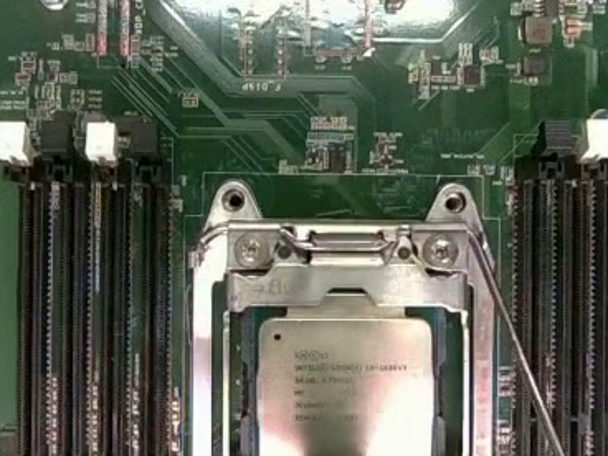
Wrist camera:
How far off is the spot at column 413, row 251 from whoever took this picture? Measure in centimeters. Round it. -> Around 16 centimeters.
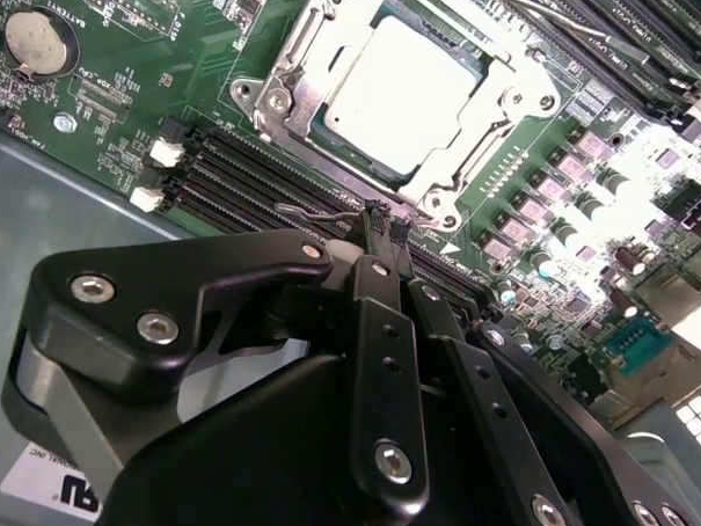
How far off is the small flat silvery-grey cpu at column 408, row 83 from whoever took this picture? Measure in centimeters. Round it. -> Around 16 centimeters.
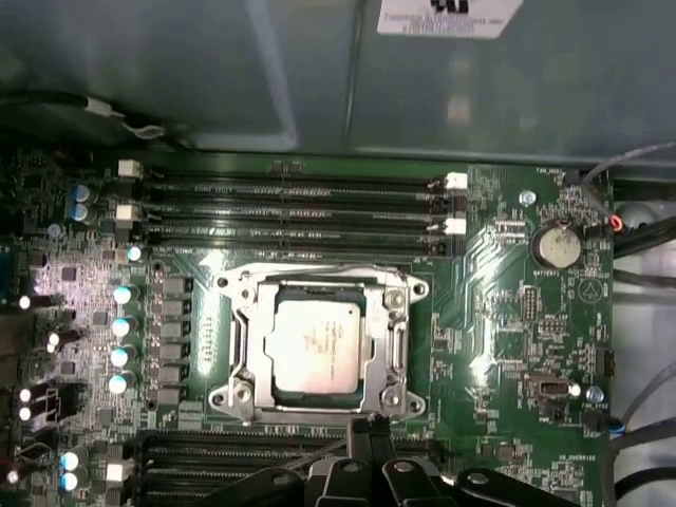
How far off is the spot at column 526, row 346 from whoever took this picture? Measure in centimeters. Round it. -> Around 20 centimeters.
